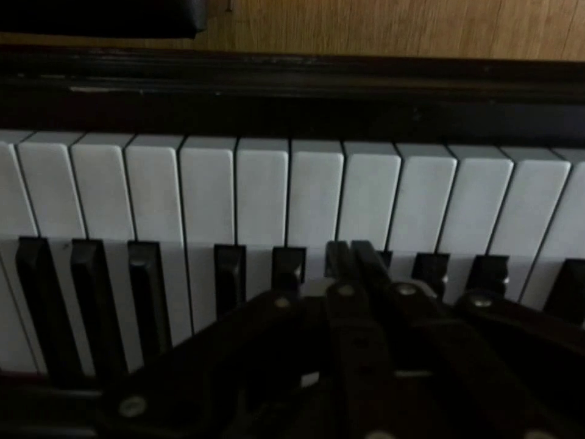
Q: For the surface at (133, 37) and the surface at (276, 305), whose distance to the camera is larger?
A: the surface at (133, 37)
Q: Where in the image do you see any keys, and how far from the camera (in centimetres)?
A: (261, 195), 19.6 centimetres
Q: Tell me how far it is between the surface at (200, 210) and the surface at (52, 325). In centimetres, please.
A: approx. 10.3 centimetres
